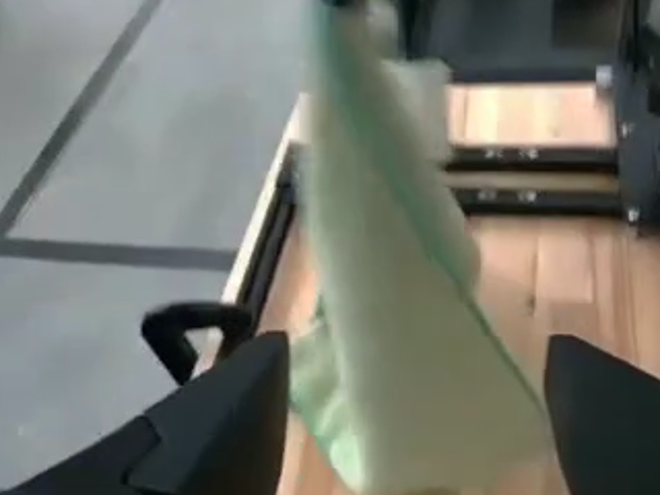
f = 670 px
Compared with pixel <3, 458>, is pixel <559, 236> farther from the camera? (Y/N) N.
How far is pixel <79, 248> to pixel <149, 75>, in metres? Digits only. 0.79
Quick check: how far is pixel <3, 368> from pixel <186, 153>, in metres? Digits only. 0.81
Which one is deeper in the image, pixel <186, 153> or pixel <3, 368>? pixel <186, 153>
what's the real distance pixel <559, 236> to pixel <3, 458>
Use metres. Digits only. 1.46
Please report the distance between the lens and pixel <215, 347>. Use metres. Digits only. 0.57
Does the camera see pixel <79, 248> from a shorter distance than pixel <149, 75>? (Y/N) Y.
